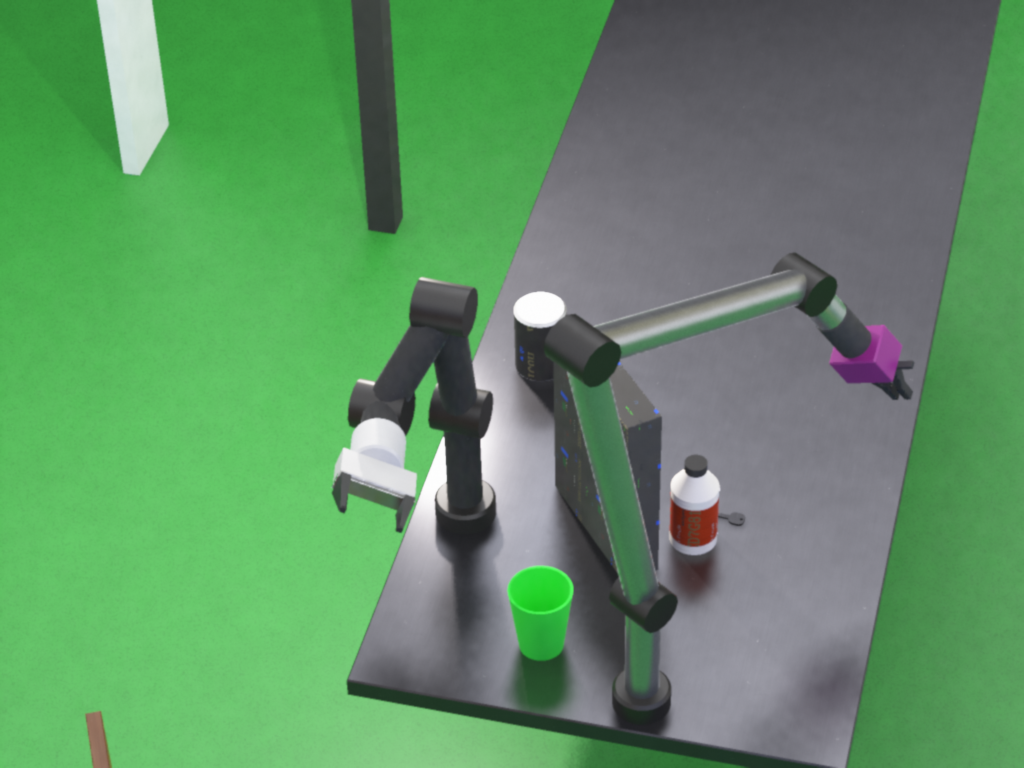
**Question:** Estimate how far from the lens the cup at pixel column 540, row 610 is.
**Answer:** 3.30 m

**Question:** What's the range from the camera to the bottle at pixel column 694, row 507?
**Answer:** 3.35 m

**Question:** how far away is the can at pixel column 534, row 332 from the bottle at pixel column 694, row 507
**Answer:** 0.40 m

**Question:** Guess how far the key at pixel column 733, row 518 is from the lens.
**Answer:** 3.45 m

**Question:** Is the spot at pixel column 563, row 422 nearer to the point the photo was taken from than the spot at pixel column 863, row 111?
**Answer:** yes

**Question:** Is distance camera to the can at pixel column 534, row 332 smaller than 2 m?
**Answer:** no

